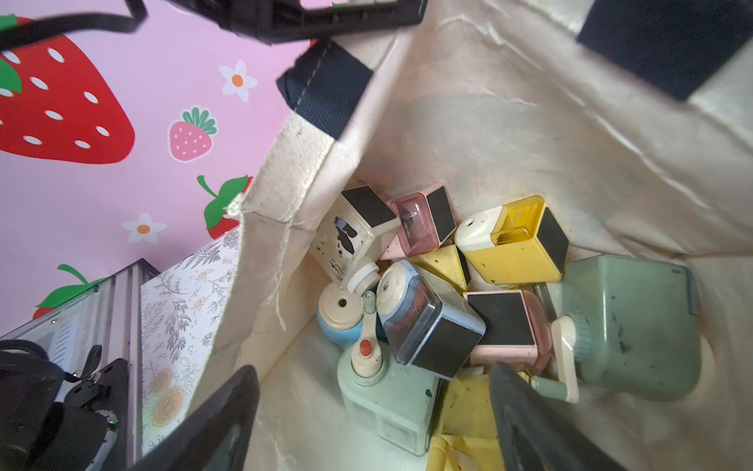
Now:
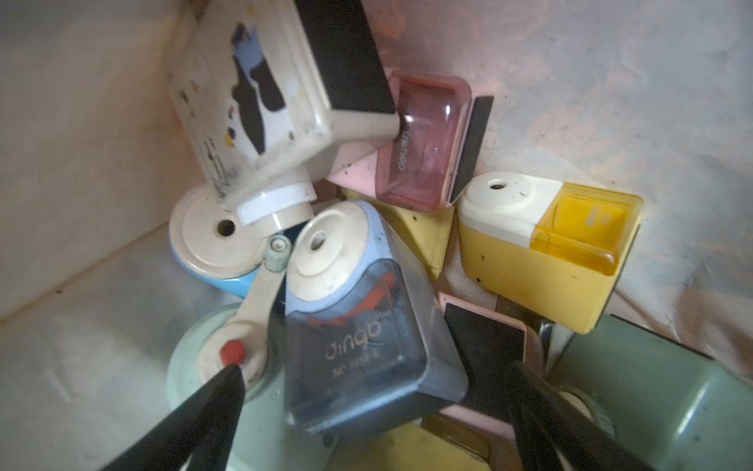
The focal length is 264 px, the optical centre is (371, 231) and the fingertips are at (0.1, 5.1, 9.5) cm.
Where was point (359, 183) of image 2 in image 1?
[396, 253]
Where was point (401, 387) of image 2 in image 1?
[435, 320]
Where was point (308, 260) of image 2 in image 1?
[383, 295]
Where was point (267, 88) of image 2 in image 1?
[349, 231]
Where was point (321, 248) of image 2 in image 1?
[387, 287]
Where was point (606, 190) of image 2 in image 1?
[522, 199]
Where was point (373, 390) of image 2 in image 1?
[426, 328]
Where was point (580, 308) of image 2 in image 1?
[538, 265]
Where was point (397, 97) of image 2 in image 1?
[396, 210]
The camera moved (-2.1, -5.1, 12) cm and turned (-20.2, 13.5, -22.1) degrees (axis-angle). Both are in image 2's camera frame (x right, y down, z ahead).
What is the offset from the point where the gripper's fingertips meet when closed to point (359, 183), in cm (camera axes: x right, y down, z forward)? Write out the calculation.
Same point in image 1: (396, 253)
Lens distortion: small, but non-square pixels can throw off triangulation
Depth ~ 13.0 cm
Right of the camera ~ -0.6 cm
Down from the camera ~ -2.2 cm
From the fingertips = (right, down, depth) - fingertips = (-0.6, -2.2, 13.0) - (0.1, 5.1, 9.5) = (-0.7, -7.3, 3.5) cm
Between the fingers? no
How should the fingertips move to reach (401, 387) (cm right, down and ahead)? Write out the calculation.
Same point in image 1: (435, 320)
Lens distortion: small
Without the rotation = (435, 320) rotated by (20.2, -13.5, 22.1) degrees = (353, 229)
Shift in y = 229 - 387 = -158 px
Pixels from centre = 229 - 231 = -2 px
Depth = (focal length * move down - pixels from centre * move ahead) / shift = (264 * (-5.1) - (-2) * 12) / (-158) = (-1346.4 - (-24)) / (-158) = -1322.4 / (-158) = 8.4 cm
Right of the camera ~ 0.9 cm
Down from the camera ~ 4.7 cm
From the fingertips = (right, down, depth) - fingertips = (0.9, 4.7, 8.4) - (0.1, 5.1, 9.5) = (0.8, -0.4, -1.1) cm
Between the fingers? yes
